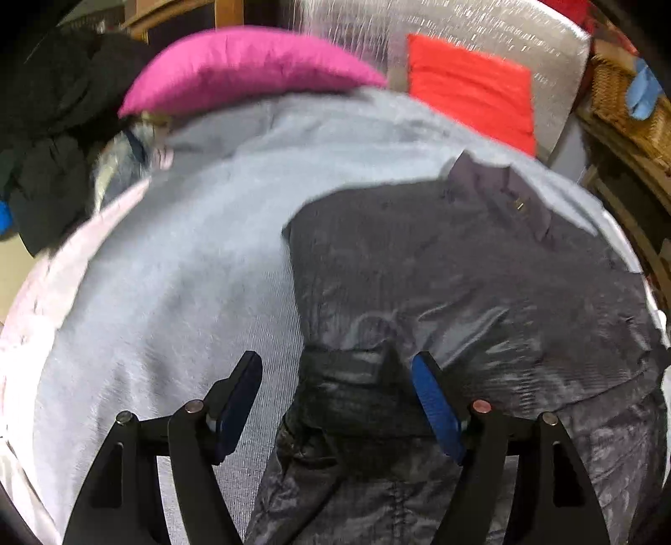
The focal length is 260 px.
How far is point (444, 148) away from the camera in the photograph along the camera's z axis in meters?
0.354

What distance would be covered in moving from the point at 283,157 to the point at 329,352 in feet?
0.951

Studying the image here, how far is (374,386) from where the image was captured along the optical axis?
0.407 ft

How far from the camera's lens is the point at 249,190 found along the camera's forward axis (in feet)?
0.902

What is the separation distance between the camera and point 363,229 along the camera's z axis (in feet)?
0.660

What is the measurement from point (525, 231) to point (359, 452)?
27.5 cm

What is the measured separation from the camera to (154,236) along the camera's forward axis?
235 millimetres

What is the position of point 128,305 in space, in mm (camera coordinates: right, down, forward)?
(-186, 15, 178)

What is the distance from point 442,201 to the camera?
245mm

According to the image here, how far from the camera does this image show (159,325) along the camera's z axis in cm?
16.7

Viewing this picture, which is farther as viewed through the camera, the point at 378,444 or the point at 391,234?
the point at 391,234

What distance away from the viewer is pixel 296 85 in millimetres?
303

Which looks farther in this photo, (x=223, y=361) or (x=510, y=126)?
(x=510, y=126)

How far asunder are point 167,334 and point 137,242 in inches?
6.01

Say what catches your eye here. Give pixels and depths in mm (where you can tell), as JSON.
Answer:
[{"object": "dark grey shiny jacket", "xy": [461, 268], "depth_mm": 160}, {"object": "pale blue-grey blanket", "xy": [176, 273], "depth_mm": 198}, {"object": "red cushion", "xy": [469, 87], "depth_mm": 456}, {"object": "pink cushion", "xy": [235, 67]}, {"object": "silver padded mat", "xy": [482, 25]}]

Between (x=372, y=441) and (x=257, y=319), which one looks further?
(x=257, y=319)

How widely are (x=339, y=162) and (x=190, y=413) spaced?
0.328 metres

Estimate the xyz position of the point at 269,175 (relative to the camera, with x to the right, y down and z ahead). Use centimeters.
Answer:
(-8.1, -14.0, 29.4)
